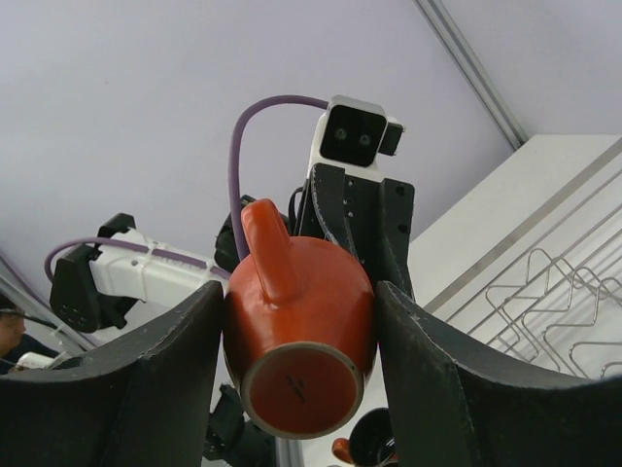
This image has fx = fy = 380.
Between the rack at (549, 310) and the orange cup, what's closest to the camera?
Answer: the orange cup
Can I get the width of the orange cup? (in cm)
Answer: 5.0 cm
